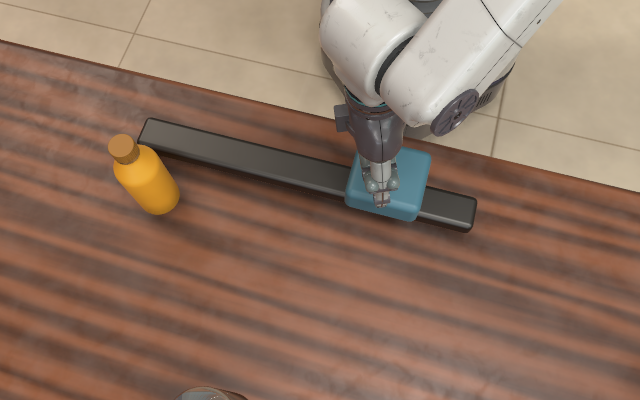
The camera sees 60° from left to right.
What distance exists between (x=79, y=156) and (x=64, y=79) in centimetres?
14.6

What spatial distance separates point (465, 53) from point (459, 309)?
46.0 centimetres

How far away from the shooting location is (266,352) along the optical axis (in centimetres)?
75.1

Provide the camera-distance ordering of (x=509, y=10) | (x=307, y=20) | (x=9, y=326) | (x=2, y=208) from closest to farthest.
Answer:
(x=509, y=10), (x=9, y=326), (x=2, y=208), (x=307, y=20)

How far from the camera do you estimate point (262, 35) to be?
6.002 ft

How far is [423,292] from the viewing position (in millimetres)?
778

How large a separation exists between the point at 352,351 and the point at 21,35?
1673 millimetres

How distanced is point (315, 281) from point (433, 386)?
209 millimetres

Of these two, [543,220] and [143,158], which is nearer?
[143,158]

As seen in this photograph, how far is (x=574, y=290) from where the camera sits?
0.776 meters

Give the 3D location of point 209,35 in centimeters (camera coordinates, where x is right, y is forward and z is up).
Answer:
(-36.2, 183.2, 53.9)

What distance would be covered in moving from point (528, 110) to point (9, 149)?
4.666ft

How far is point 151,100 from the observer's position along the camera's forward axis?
35.17 inches

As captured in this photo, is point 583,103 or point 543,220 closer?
point 543,220

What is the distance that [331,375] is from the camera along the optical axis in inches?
29.13

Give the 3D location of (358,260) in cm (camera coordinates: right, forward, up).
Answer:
(5.5, 79.5, -8.6)

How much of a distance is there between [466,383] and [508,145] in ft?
3.579

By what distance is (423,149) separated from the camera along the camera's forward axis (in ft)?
2.810

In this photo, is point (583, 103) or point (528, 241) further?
point (583, 103)

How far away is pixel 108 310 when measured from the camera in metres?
0.774

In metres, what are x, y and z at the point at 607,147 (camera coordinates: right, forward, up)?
(0.859, 1.670, 0.157)

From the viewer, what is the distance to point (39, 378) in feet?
2.438

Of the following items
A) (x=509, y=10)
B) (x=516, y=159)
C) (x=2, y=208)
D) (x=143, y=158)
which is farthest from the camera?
(x=516, y=159)
